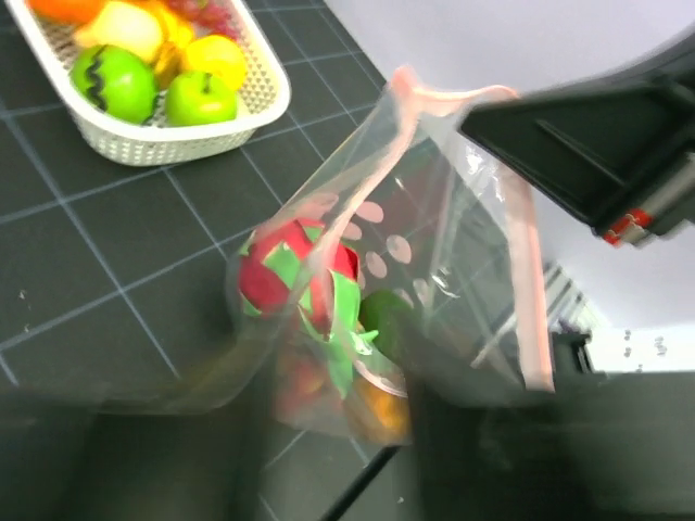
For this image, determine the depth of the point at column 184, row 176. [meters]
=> 0.49 m.
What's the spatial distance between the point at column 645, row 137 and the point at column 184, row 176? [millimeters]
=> 442 mm.
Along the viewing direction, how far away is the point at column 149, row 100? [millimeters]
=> 433 mm.
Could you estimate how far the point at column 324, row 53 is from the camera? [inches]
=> 28 in.
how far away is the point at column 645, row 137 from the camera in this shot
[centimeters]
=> 19 cm.
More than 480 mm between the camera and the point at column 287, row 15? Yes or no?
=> Yes.
